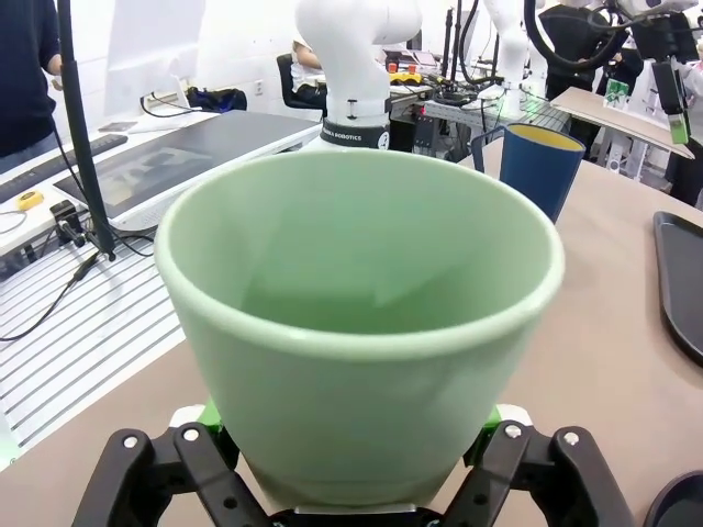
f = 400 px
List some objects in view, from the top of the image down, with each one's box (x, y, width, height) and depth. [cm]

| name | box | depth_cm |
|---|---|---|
| black office chair | [277, 54, 48, 63] | 220.9 |
| black bag | [187, 87, 60, 26] | 233.0 |
| blue mug | [471, 123, 114, 99] | 30.5 |
| black keyboard | [0, 134, 127, 69] | 73.1 |
| yellow tape measure | [18, 191, 26, 20] | 62.3 |
| dark gray tray | [654, 212, 49, 155] | 41.6 |

